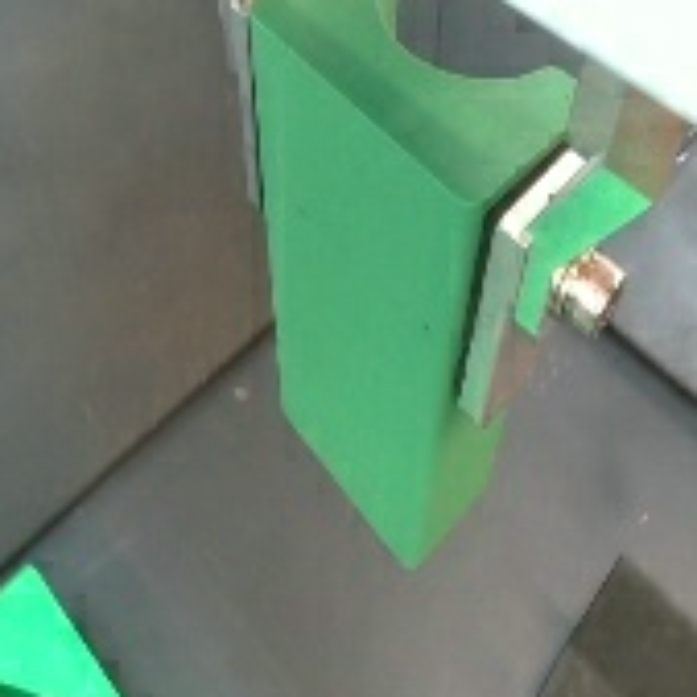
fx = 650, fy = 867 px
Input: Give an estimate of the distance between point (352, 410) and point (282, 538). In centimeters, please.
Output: 15.4 cm.
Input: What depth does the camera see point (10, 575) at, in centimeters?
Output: 29.8 cm.
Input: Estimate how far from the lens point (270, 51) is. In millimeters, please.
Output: 137 mm.
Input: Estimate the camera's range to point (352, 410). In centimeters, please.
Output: 18.1 cm.
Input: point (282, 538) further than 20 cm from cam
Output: Yes.
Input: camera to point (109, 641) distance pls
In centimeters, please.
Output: 28.8 cm.
